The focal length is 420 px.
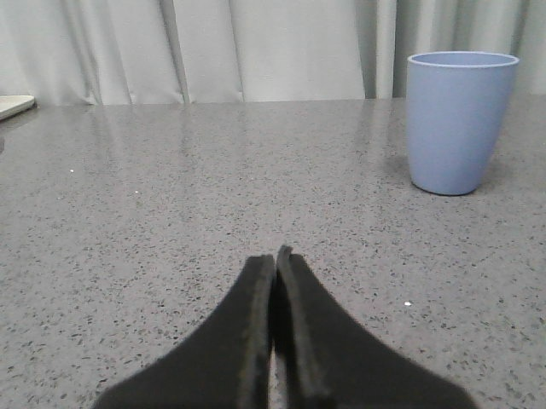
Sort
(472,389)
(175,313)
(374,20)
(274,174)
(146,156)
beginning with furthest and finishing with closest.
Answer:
(374,20) → (146,156) → (274,174) → (175,313) → (472,389)

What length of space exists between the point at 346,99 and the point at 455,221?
15.82 inches

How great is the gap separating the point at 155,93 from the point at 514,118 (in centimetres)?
52.0

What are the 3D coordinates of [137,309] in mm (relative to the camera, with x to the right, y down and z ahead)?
(-75, 68, 231)

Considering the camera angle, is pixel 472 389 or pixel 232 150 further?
pixel 232 150

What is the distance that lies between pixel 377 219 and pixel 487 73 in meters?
0.126

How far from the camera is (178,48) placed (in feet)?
2.115

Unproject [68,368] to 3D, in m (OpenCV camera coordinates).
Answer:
(-0.095, 0.085, 0.196)

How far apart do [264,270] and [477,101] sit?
256 mm

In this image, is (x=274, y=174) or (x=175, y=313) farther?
(x=274, y=174)

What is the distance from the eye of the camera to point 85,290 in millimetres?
247

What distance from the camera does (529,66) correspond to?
0.681 meters

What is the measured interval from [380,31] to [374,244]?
46.1 cm

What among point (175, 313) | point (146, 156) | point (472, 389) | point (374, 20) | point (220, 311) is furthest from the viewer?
point (374, 20)

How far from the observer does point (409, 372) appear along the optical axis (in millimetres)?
65

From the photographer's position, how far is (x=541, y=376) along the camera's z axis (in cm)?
18.2

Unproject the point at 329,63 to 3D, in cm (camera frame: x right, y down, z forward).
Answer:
(8.7, -18.9, 64.9)

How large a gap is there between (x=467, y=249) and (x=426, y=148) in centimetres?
9.5

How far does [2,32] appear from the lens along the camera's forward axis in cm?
65.2

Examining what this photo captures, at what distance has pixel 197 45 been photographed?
63.6cm

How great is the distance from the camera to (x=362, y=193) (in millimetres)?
354

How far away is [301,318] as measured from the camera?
8.3cm

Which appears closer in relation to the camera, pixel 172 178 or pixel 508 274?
pixel 508 274
